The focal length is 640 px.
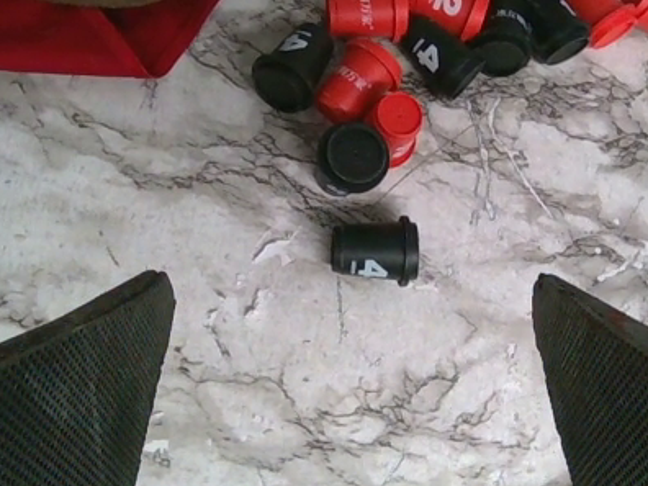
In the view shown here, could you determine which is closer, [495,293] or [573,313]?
[573,313]

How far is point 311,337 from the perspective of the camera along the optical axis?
1.086ft

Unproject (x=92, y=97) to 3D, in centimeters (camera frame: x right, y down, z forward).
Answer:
(-11.8, -7.4, 32.8)

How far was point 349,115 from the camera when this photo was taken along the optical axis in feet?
1.08

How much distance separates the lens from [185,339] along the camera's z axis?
0.32m

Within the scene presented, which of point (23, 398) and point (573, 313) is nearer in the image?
point (23, 398)

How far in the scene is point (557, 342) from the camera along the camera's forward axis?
0.13 metres

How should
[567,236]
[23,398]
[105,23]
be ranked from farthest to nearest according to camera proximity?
1. [567,236]
2. [105,23]
3. [23,398]

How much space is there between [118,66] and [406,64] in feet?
0.52

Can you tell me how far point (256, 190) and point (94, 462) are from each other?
23.4cm

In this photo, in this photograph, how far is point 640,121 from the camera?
39.7 centimetres

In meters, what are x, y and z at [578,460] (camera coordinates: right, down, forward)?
(0.047, 0.040, 0.118)

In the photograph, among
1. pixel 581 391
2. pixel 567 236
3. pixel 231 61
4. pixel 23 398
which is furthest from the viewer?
pixel 567 236

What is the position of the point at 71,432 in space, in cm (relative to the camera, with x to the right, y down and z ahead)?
(-4.0, 3.0, 10.4)

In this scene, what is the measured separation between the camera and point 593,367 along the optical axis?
0.361 ft

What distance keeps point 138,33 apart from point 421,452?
0.861 ft

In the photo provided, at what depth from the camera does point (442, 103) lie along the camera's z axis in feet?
1.21

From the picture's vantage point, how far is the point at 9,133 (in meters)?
0.32

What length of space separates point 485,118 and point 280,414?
0.20 meters

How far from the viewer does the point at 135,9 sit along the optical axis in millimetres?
336

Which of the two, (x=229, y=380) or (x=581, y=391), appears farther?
(x=229, y=380)

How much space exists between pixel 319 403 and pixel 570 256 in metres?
0.17

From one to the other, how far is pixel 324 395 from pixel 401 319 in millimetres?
56
